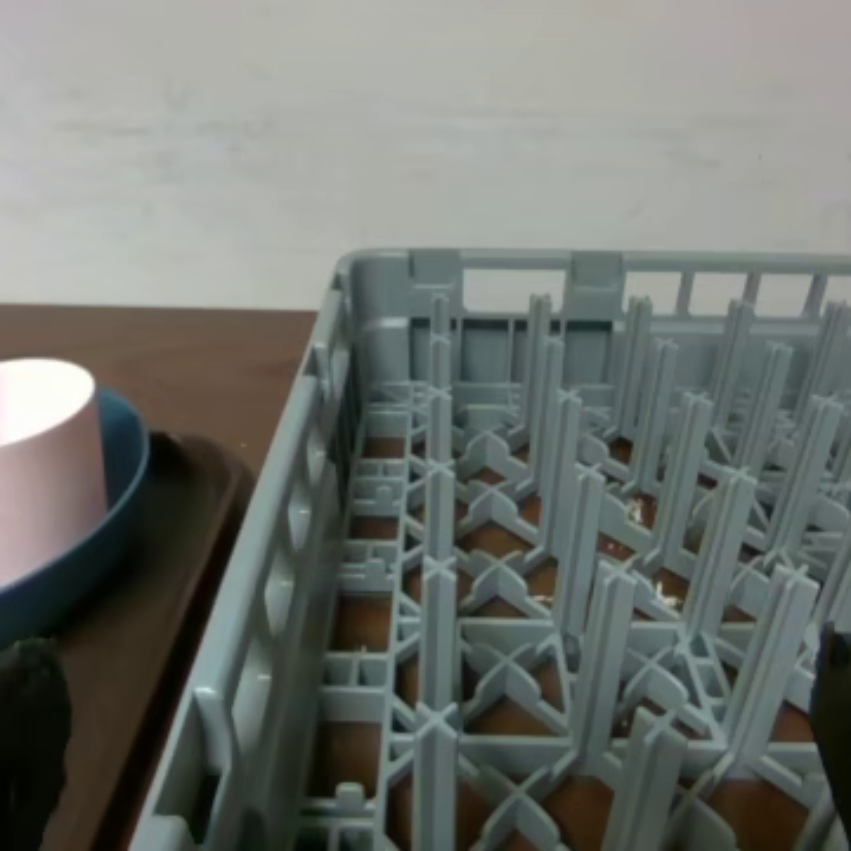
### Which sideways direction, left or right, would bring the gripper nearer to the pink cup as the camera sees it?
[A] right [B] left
[B]

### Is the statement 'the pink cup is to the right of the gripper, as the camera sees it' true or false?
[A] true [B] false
[B]

